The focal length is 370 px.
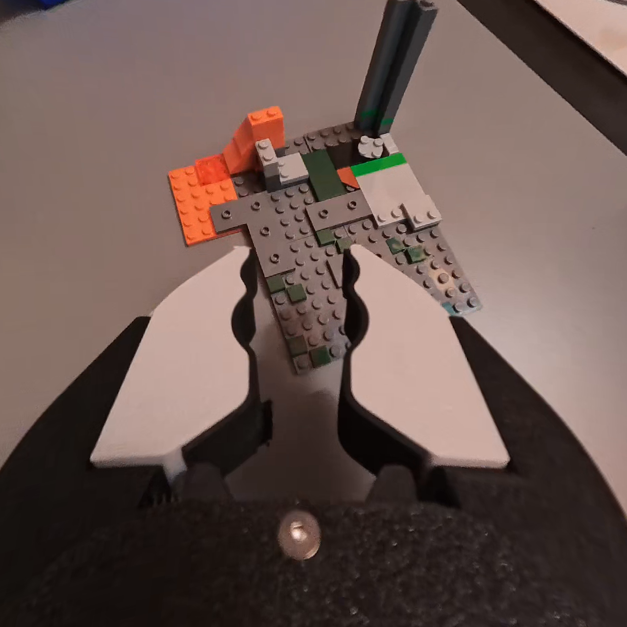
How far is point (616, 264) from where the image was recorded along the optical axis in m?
0.198

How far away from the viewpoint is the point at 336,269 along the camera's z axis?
0.603ft

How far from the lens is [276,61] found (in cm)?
22.7

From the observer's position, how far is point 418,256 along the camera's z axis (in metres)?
0.190

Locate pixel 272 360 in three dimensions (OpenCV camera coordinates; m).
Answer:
(-0.019, 0.021, 0.175)

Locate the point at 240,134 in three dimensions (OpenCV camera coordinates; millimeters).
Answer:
(-38, -95, 184)

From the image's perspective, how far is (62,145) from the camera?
0.202 metres

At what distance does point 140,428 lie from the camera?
6.9 cm

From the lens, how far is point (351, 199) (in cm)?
19.4

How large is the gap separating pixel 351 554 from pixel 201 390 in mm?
40

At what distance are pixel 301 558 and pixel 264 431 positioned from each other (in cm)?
11.6

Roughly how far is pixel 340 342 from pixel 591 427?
11.6 centimetres

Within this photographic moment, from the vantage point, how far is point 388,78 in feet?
0.580

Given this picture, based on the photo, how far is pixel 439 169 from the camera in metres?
0.210

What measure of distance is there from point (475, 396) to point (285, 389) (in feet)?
0.349

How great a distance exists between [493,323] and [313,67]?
0.193m

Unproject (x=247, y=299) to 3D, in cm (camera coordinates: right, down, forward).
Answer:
(-1.8, -0.4, 10.0)

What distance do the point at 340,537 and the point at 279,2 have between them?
320 mm
